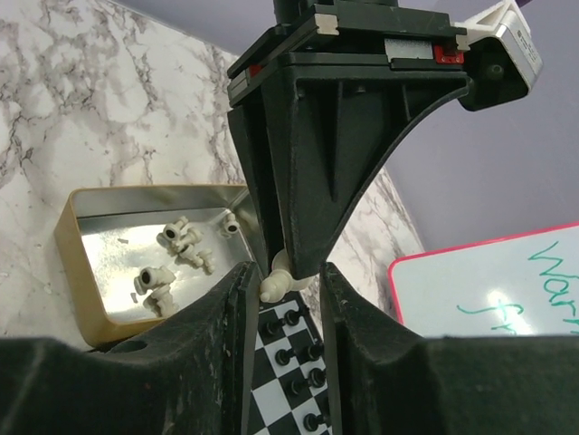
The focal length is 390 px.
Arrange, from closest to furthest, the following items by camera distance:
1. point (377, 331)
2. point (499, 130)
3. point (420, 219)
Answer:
point (377, 331) → point (499, 130) → point (420, 219)

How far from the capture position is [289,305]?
0.42m

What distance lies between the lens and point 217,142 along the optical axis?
0.52 metres

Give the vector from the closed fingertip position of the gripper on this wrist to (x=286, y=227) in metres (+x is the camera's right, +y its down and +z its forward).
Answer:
(-0.001, -0.016, 0.008)

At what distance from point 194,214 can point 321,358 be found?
0.20 meters

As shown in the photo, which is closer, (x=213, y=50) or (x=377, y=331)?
(x=377, y=331)

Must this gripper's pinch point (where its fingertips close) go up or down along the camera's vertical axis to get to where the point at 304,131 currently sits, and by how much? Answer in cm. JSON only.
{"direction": "up", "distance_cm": 5.3}

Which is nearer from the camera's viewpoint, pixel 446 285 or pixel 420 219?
pixel 446 285

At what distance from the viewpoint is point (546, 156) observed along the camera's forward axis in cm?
58.2

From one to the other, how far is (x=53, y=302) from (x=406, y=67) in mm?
298

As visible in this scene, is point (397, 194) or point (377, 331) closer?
point (377, 331)

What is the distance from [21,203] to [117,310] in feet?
0.39

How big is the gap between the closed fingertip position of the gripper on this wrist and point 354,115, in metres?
0.07

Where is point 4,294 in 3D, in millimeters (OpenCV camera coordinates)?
(-206, 55, 287)

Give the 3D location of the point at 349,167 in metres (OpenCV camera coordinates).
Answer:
(0.026, -0.021, 0.165)

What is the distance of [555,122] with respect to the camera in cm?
57.8

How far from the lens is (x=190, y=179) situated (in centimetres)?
45.4

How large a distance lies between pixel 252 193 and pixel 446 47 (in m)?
0.11

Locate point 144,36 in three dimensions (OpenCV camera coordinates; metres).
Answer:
(-0.197, -0.245, 0.538)

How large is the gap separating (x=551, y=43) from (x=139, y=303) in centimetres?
68.1

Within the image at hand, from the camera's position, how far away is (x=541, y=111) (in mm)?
594

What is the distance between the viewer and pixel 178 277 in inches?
14.83

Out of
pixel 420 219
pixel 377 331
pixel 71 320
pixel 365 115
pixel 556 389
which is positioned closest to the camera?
pixel 556 389

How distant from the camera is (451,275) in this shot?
53.6cm

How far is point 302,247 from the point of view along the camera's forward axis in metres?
0.16

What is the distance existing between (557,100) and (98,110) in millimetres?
633

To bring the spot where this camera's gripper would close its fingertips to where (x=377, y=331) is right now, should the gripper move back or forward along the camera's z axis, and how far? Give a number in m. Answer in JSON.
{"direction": "back", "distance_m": 0.070}
